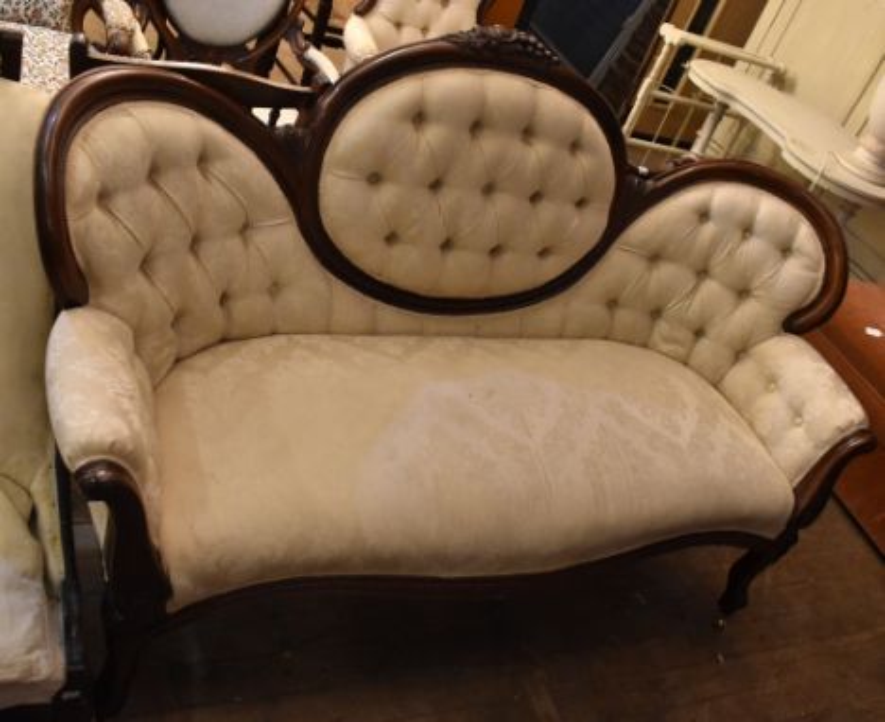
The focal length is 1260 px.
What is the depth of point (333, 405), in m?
2.355
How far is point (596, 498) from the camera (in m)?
2.386
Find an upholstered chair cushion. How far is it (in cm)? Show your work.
Location: (441, 460)
Edge pixels: (163, 465), (764, 448)
Apparent size = √((764 - 163)² + (465 - 448)²) = 601 px
Actual size ≈ 112.1 cm
Depth = focal length · actual size / apparent size = 1260 · 112.1 / 601 = 235.0 cm
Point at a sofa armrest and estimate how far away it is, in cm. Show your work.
Location: (101, 397)
Edge pixels: (72, 310), (148, 503)
Apparent size = √((148 - 72)² + (503 - 310)²) = 207 px
Actual size ≈ 32.7 cm
Depth = focal length · actual size / apparent size = 1260 · 32.7 / 207 = 199.0 cm
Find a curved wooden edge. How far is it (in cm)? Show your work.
Location: (452, 583)
Edge pixels: (163, 622), (764, 543)
Apparent size = √((764 - 163)² + (622 - 543)²) = 606 px
Actual size ≈ 111.6 cm
Depth = focal length · actual size / apparent size = 1260 · 111.6 / 606 = 232.0 cm
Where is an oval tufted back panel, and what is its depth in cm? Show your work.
Location: (468, 182)
Edge pixels: (320, 189), (615, 178)
Apparent size = √((615 - 320)² + (189 - 178)²) = 295 px
Actual size ≈ 59.4 cm
Depth = focal length · actual size / apparent size = 1260 · 59.4 / 295 = 253.7 cm
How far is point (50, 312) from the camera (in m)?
2.113
